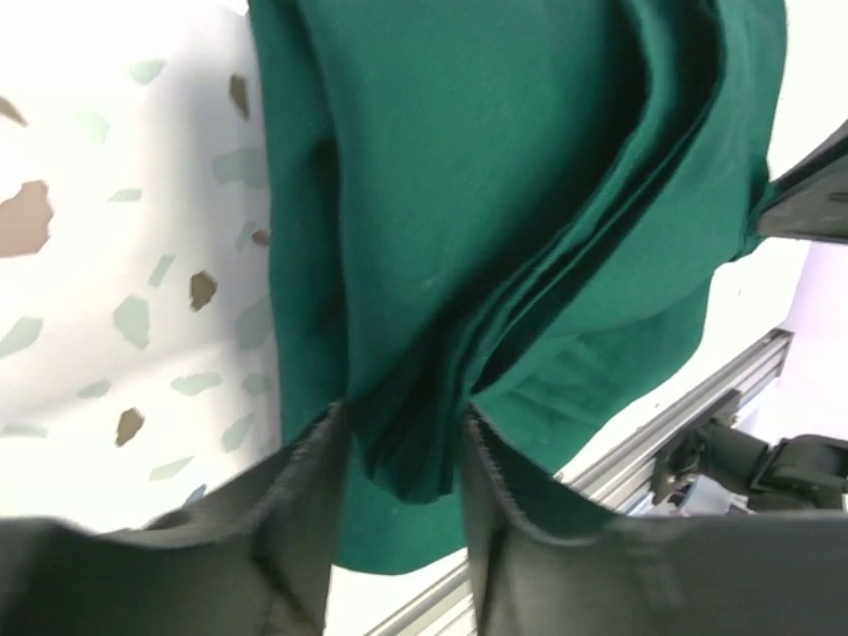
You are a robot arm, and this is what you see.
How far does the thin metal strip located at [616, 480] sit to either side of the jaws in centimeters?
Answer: It comes to 17.6 centimeters to the right.
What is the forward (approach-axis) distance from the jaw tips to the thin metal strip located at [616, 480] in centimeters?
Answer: Around 12.2 centimeters forward.
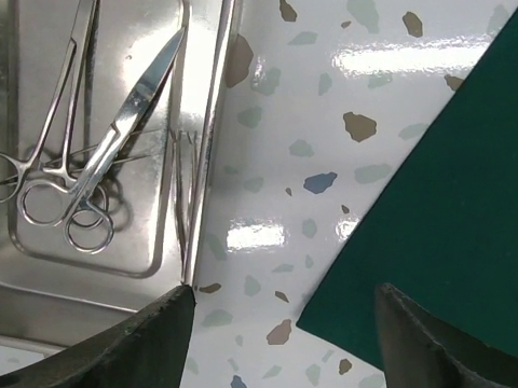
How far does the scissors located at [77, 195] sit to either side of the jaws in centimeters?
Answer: It comes to 12.9 centimeters to the left.
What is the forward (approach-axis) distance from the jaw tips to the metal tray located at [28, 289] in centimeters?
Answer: Around 6.6 centimeters forward.
